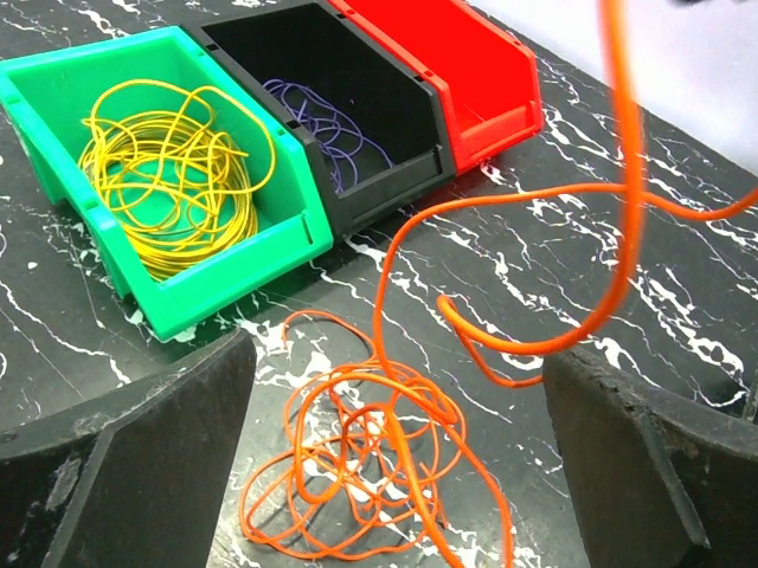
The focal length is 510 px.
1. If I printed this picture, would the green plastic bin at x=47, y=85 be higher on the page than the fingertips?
Yes
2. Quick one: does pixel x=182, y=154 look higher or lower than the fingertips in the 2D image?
Higher
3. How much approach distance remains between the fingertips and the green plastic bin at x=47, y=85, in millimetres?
Roughly 204 mm
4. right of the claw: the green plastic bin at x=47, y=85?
No
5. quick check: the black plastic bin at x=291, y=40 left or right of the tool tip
Left
